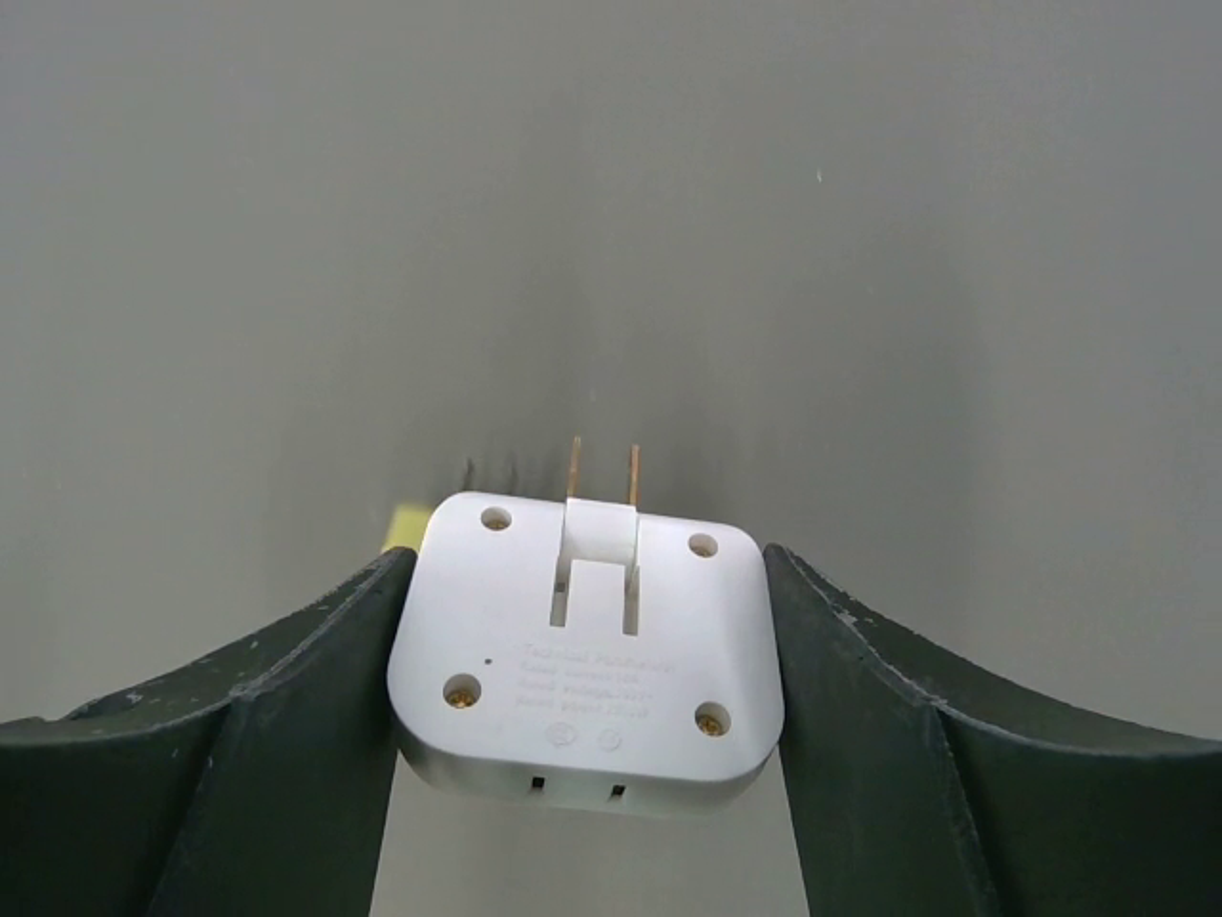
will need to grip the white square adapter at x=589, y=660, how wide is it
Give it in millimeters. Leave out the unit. 66
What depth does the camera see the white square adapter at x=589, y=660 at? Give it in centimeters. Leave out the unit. 12.7
